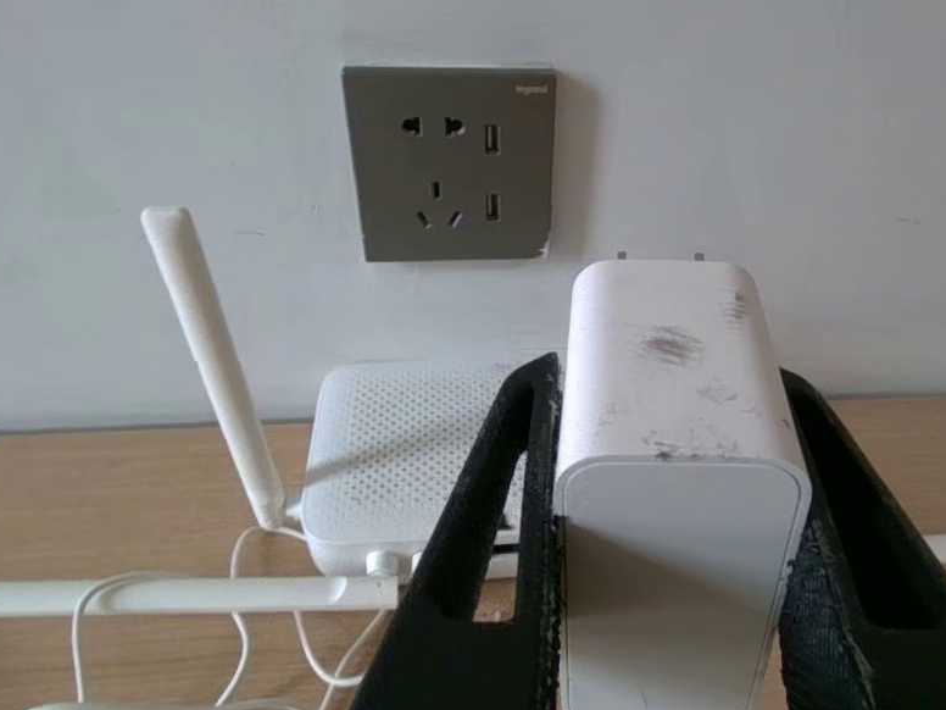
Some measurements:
**Question:** Which has the lower depth value, the adapter or the router?
**Answer:** adapter

**Question:** I'd like to know the width of the wall socket. Use cm.
**Answer:** 8.4

**Question:** How far apart are the router and the wall socket in real space, point to point, in cm?
**Answer:** 13.5

